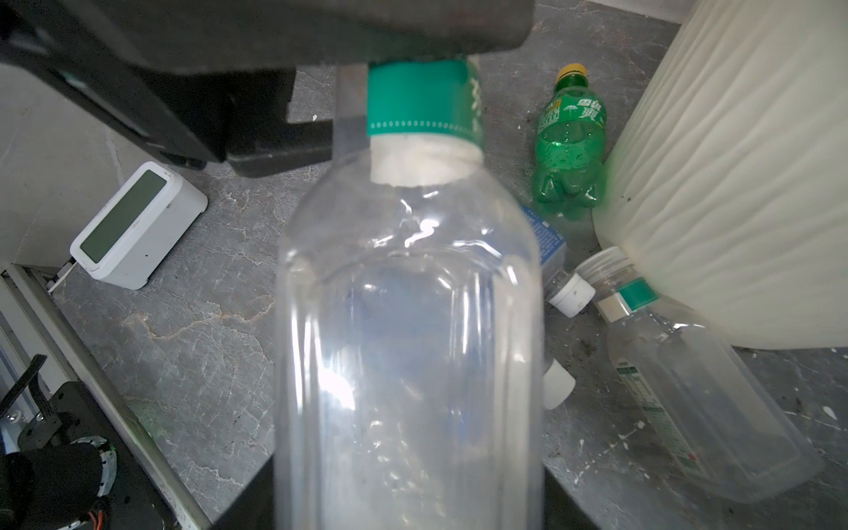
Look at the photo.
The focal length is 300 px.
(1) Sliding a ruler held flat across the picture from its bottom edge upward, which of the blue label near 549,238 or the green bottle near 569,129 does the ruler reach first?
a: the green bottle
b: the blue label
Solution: b: the blue label
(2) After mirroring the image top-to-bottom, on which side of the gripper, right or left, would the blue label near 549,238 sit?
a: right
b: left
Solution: a: right
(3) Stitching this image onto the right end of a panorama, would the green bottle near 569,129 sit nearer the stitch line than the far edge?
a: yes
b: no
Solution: b: no
